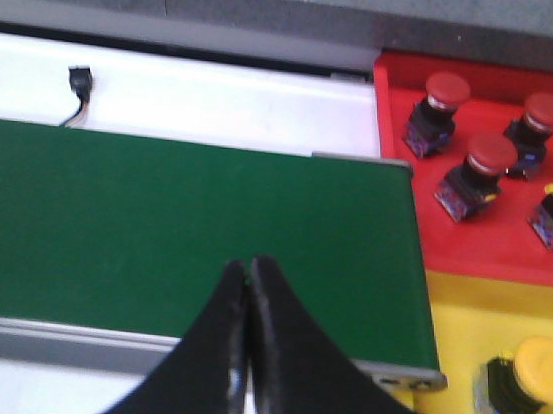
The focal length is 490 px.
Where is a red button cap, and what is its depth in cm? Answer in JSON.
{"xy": [493, 151], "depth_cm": 38.2}
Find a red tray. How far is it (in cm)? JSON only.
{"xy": [493, 244], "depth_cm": 41.8}
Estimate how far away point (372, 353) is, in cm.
28.8
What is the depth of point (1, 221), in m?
0.326
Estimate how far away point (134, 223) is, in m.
0.332
